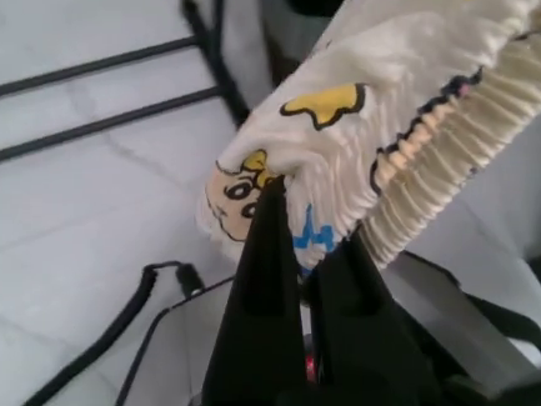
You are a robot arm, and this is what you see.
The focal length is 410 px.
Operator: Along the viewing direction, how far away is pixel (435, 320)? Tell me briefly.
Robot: Depth: 467 mm.
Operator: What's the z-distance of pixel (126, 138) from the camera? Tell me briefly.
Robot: About 777 mm.
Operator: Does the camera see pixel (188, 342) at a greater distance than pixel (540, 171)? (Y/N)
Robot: N
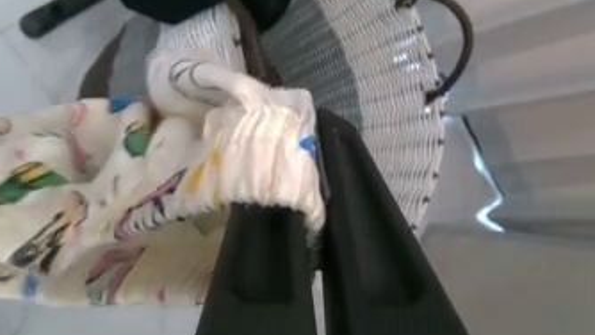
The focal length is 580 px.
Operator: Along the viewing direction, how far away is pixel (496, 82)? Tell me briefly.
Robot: Depth: 1476 mm.
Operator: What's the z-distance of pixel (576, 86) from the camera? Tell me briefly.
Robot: About 1344 mm.
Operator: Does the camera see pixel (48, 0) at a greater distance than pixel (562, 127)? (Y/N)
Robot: N
